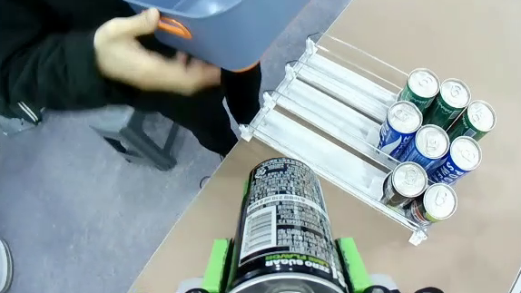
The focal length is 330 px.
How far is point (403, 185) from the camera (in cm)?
43.6
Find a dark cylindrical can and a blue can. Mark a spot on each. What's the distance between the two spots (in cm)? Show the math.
Dark cylindrical can: at (407, 182), depth ≈ 43.6 cm
Blue can: at (403, 122), depth ≈ 44.7 cm
Offset in the image plane ≈ 8.5 cm
Depth offset = 44.7 - 43.6 = 1.1 cm
Straight-line distance = sqrt(offset in the image plane^2 + depth offset^2) = sqrt(8.5^2 + 1.1^2) = 8.6 cm
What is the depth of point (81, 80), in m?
0.344
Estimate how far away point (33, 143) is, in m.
1.759
